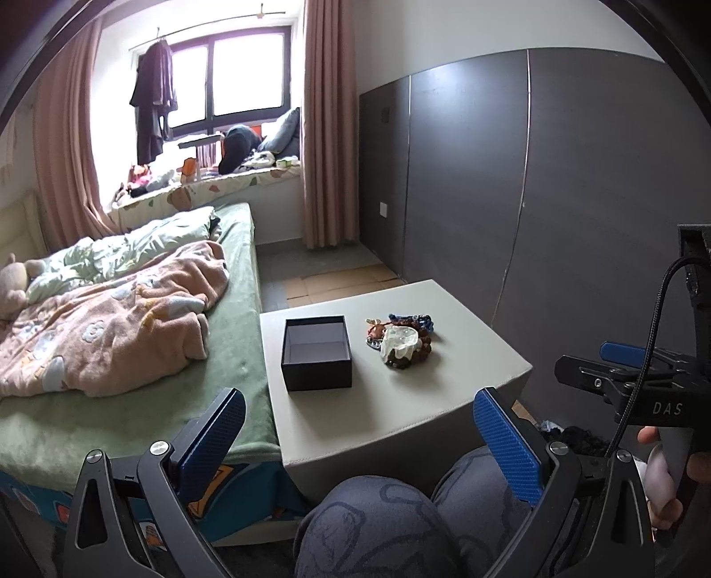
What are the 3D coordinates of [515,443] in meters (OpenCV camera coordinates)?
(0.053, 0.045, 0.073)

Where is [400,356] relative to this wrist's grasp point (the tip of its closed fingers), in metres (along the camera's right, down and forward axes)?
(0.068, 0.041, 0.303)

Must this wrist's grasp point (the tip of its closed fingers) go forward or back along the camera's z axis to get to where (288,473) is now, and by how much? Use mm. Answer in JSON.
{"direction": "forward", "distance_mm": 176}

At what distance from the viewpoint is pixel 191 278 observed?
23.62 inches

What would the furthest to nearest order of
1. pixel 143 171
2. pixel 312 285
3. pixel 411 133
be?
1. pixel 143 171
2. pixel 312 285
3. pixel 411 133

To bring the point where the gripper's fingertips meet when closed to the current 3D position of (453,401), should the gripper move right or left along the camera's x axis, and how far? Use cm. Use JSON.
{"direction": "right", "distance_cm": 14.6}

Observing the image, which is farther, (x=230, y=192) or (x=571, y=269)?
(x=230, y=192)

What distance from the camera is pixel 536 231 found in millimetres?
688

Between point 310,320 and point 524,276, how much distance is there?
2.330 ft

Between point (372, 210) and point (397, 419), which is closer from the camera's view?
point (397, 419)

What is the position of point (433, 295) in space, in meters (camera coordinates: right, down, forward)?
(0.183, -0.033, 0.640)

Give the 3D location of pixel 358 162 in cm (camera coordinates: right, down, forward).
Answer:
(0.7, -108.8, 182.1)

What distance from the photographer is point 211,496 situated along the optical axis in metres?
0.273

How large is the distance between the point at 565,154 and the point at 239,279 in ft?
3.288

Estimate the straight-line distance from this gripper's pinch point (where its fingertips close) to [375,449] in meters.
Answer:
0.261

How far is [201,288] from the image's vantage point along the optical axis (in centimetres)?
60.1

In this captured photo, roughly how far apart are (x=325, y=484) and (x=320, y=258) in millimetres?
1705

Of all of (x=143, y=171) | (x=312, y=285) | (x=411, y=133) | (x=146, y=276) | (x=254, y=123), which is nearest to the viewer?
(x=146, y=276)

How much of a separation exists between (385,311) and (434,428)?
289 mm

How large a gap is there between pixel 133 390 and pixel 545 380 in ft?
3.659

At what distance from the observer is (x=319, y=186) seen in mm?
1715

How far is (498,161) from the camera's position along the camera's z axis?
742 mm

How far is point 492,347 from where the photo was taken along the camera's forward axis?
0.477m

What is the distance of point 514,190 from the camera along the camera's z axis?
2.368 ft

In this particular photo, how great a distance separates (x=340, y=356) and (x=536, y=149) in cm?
80.1

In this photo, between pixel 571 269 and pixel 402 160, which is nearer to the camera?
pixel 571 269

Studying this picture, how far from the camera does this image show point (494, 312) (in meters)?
0.948
